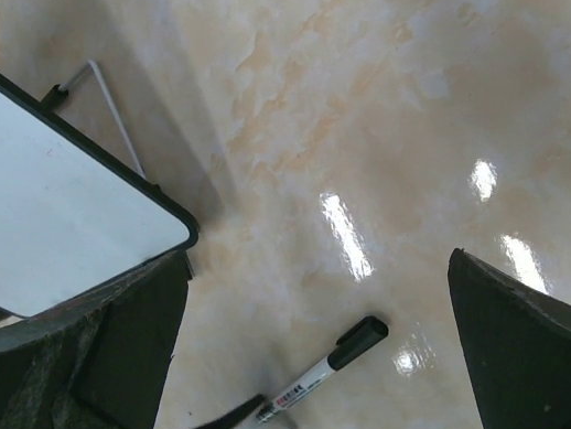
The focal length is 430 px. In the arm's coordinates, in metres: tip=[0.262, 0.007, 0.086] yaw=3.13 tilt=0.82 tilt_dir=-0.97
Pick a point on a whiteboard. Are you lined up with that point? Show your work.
Whiteboard: at (64, 225)
Spot straight below the gripper: (402, 212)
Gap right in the image ≈ -0.196 m
Gap up in the image ≈ -0.022 m
Image right, in the arm's axes = (cos(yaw), sin(yaw)) = (cos(3.13), sin(3.13)) = (-1.000, 0.012)
Image up, in the arm's axes = (-sin(yaw), cos(yaw)) = (-0.012, -1.000)
Move = gap right · image right + gap up · image up = -0.196 · (-1.000, 0.012) + (-0.022) · (-0.012, -1.000) = (0.196, 0.020) m
New position = tip + move = (0.262, 0.007) + (0.196, 0.020) = (0.458, 0.027) m
Length of the move = √(0.196² + 0.020²) = 0.197 m
Lined up (within 0.02 m)? 0.197 ≥ 0.02, so no
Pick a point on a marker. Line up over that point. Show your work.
Marker: at (370, 330)
Spot straight below the gripper: (402, 212)
Gap right in the image ≈ -0.012 m
Gap up in the image ≈ -0.065 m
Image right, in the arm's axes = (cos(yaw), sin(yaw)) = (cos(3.13), sin(3.13)) = (-1.000, 0.012)
Image up, in the arm's axes = (-sin(yaw), cos(yaw)) = (-0.012, -1.000)
Move = gap right · image right + gap up · image up = -0.012 · (-1.000, 0.012) + (-0.065) · (-0.012, -1.000) = (0.013, 0.065) m
New position = tip + move = (0.262, 0.007) + (0.013, 0.065) = (0.275, 0.072) m
Length of the move = √(0.013² + 0.065²) = 0.066 m
Lined up before the move (within 0.02 m)? 0.066 ≥ 0.02, so no
